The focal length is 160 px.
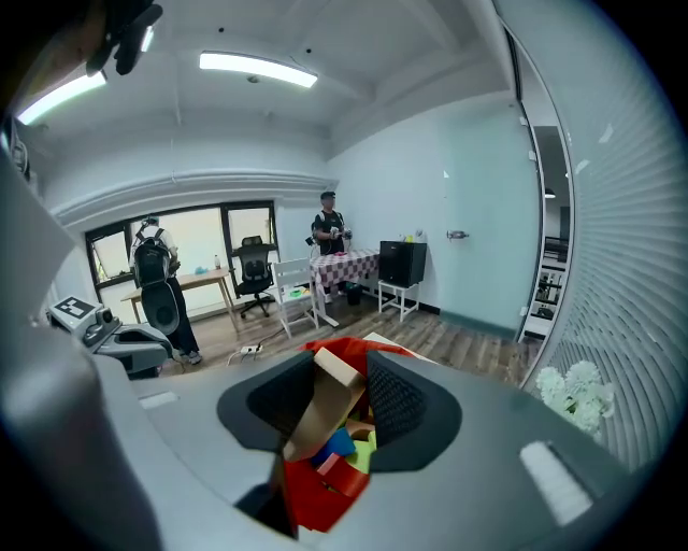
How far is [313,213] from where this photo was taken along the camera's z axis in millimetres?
3141

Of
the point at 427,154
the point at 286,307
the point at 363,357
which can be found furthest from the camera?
the point at 286,307

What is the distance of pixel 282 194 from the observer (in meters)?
2.698

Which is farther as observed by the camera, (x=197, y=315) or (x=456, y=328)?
(x=197, y=315)

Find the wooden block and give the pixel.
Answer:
(323, 410)

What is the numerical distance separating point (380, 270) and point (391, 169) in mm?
1375

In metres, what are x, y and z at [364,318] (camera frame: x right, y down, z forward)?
(0.290, 0.600, 2.030)

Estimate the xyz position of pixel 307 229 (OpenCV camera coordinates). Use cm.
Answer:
(-69.4, -84.2, 315.3)

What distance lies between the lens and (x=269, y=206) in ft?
9.214

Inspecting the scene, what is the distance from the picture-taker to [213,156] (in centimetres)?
179.2

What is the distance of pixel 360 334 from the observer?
67.22 inches

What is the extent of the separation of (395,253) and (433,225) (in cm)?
56.6

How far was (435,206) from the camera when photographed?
1594mm

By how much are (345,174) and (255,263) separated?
2.186m

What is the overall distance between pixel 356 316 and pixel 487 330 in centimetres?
157.5

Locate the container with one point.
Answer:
[323, 494]

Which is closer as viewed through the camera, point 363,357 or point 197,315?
point 363,357

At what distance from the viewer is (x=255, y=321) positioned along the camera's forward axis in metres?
2.084

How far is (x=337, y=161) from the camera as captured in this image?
2.724m
